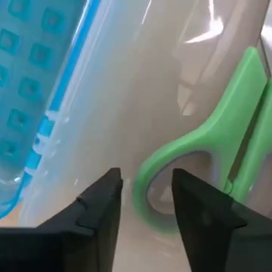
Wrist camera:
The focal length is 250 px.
whats the distance to the green scissors near 260,154 from the gripper fingers
(A) 0.048 m
(B) 0.100 m
A
